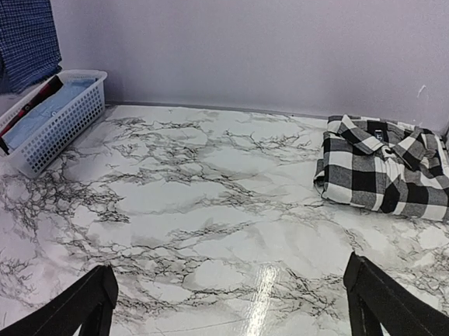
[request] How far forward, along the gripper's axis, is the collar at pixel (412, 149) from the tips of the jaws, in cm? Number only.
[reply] 27.3
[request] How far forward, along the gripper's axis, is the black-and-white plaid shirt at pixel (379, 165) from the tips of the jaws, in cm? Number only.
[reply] 24.7
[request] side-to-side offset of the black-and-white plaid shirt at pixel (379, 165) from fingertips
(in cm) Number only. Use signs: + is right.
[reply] 23.6
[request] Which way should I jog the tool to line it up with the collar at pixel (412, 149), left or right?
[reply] right
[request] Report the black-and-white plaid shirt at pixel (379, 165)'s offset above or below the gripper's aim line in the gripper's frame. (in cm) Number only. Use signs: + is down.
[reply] 9.3
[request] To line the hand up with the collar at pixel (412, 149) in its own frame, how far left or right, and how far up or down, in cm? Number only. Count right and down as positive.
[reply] [31.9, 7.9]
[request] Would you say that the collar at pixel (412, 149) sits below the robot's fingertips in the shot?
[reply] no
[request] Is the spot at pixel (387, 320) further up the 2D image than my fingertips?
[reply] no
